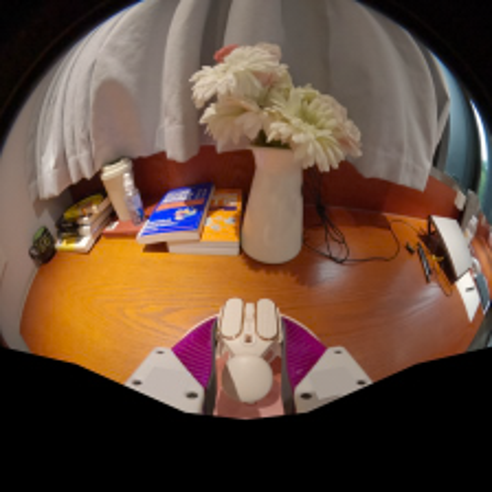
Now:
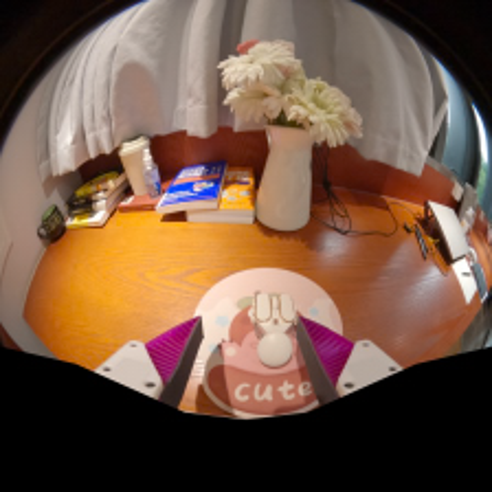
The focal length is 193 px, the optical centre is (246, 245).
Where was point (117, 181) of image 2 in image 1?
[101, 205]
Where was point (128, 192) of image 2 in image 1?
[113, 216]
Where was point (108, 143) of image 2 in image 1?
[88, 168]
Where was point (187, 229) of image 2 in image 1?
[168, 261]
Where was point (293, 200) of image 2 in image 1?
[281, 231]
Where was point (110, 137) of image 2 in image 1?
[91, 161]
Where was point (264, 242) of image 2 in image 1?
[250, 277]
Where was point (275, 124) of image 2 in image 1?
[258, 144]
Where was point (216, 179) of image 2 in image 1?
[200, 205]
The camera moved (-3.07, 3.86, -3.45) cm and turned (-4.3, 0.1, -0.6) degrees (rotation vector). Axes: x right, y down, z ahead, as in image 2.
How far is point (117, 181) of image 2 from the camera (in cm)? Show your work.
Match in image 1: (101, 205)
Lens distortion: too large to triangulate
Depth by eye ≈ 41.7 cm
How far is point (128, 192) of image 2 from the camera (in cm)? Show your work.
Match in image 1: (113, 216)
Lens distortion: too large to triangulate
Depth by eye ≈ 49.1 cm
